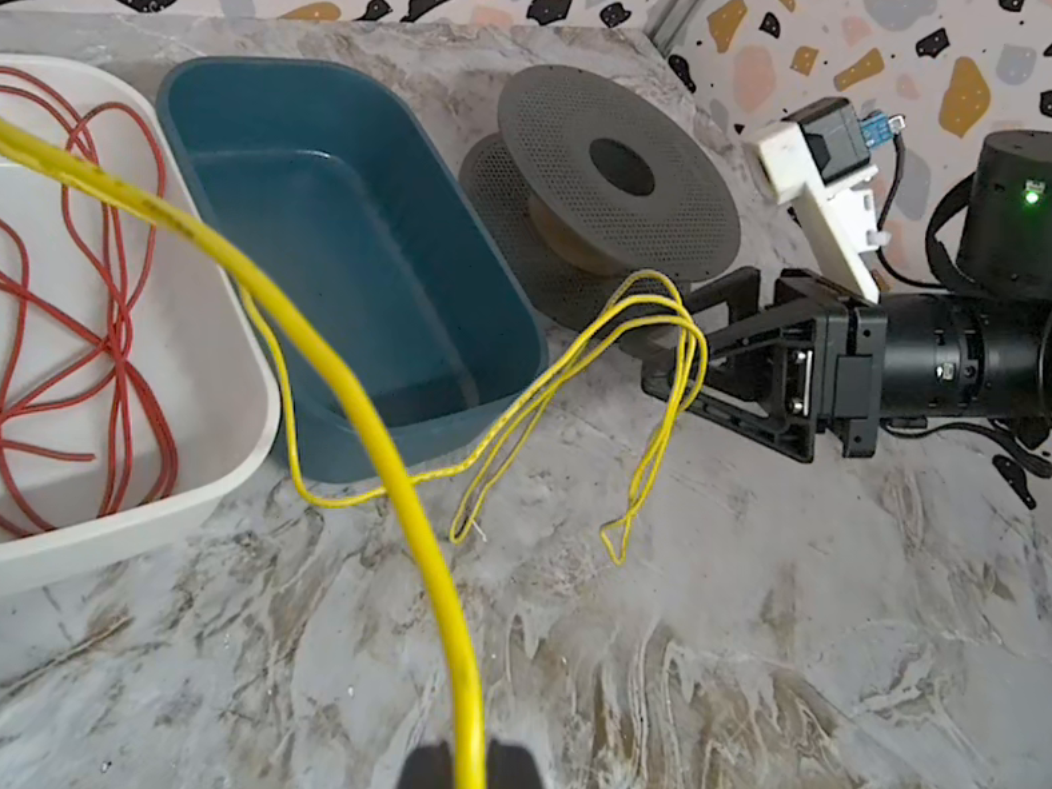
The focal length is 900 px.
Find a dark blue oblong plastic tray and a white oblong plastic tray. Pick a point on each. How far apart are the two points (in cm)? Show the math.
Dark blue oblong plastic tray: at (315, 171), depth ~ 58.7 cm
White oblong plastic tray: at (199, 355), depth ~ 44.5 cm
Difference in the image plane ~ 10.7 cm
Depth difference = 58.7 - 44.5 = 14.2 cm
Total distance = sqrt(difference in the image plane**2 + depth difference**2) = sqrt(10.7**2 + 14.2**2) = 17.8 cm
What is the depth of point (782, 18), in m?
0.904
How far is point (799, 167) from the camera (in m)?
0.404
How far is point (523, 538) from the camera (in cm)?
49.2
